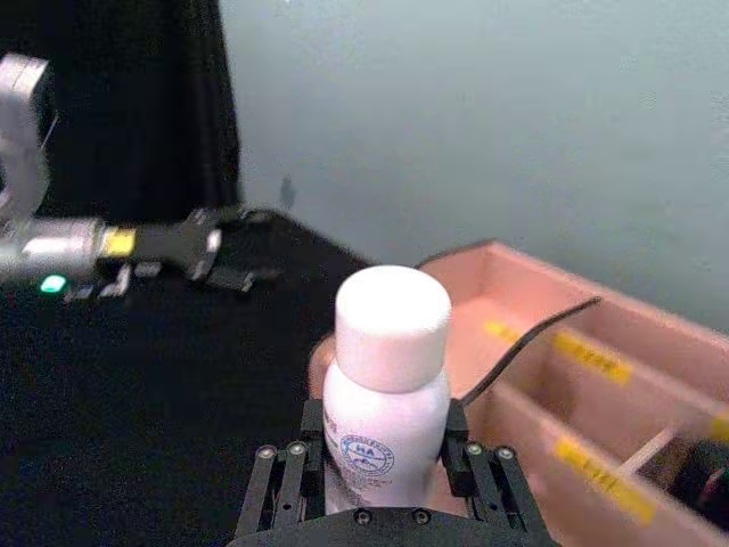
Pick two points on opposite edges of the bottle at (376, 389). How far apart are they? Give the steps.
Actual size ≈ 3.8 cm
Opposite edges: (324, 389), (449, 390)
Size in pixels = √((449 - 324)² + (390 - 389)²) = 125 px
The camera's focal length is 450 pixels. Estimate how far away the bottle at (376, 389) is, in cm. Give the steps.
Depth = focal length · actual size / size in pixels = 450 · 3.8 / 125 = 13.7 cm
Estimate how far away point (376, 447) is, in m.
0.129
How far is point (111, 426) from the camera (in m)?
0.379
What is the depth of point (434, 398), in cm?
13.0
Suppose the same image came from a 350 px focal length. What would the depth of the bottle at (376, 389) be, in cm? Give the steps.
Depth = focal length · actual size / size in pixels = 350 · 3.8 / 125 = 10.6 cm
